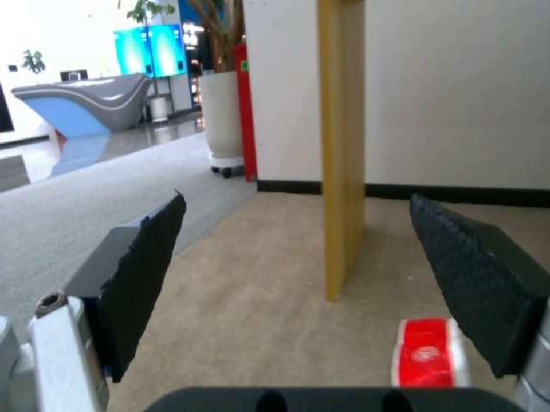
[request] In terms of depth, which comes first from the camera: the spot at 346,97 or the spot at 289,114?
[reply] The spot at 346,97.
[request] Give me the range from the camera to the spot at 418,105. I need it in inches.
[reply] 40.4in.
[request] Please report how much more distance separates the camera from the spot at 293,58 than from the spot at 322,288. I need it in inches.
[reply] 18.9in.
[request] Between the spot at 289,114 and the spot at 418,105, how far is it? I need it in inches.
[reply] 20.3in.
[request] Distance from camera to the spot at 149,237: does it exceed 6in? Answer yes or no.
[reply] No.
